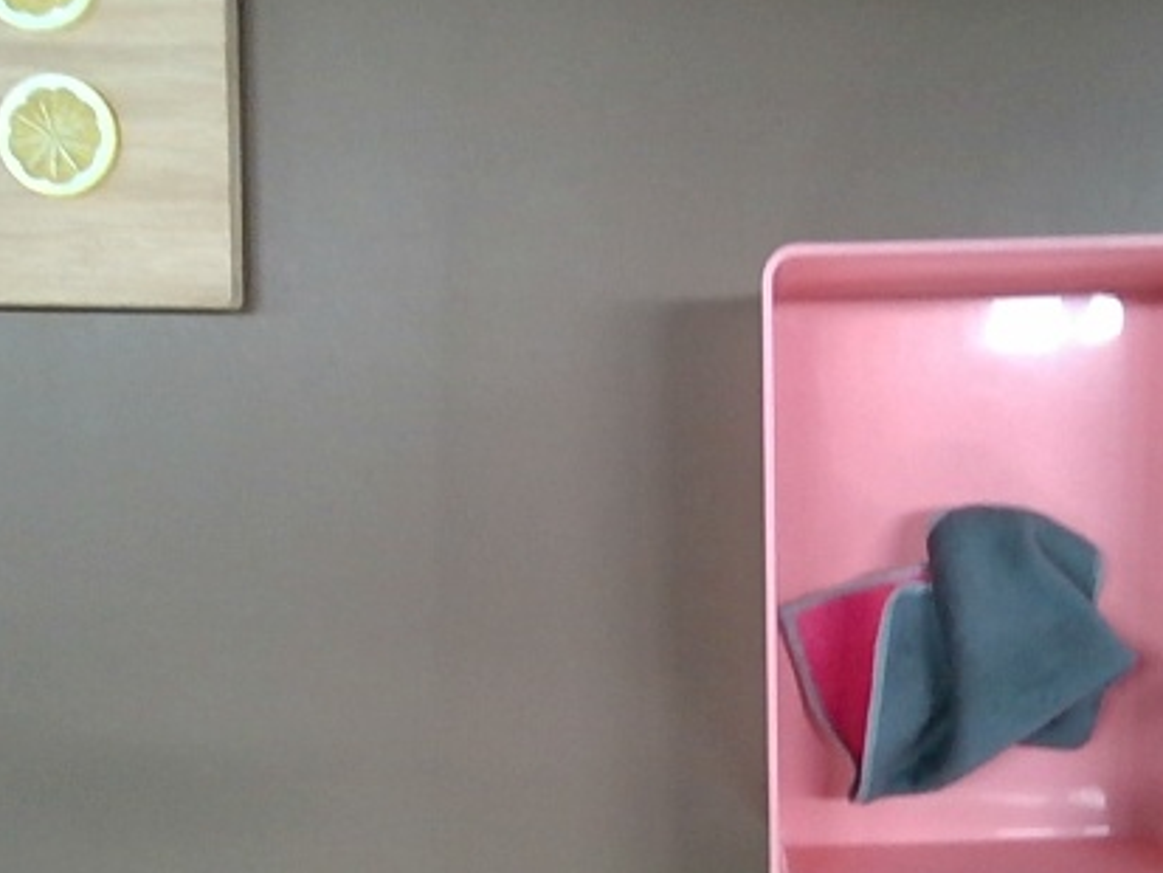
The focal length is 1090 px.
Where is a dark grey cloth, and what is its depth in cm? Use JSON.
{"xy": [1001, 657], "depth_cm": 54.7}
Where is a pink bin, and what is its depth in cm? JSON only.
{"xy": [1113, 384], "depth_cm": 57.4}
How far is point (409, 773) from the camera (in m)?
0.60
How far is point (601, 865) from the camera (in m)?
0.61
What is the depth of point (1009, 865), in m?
0.58
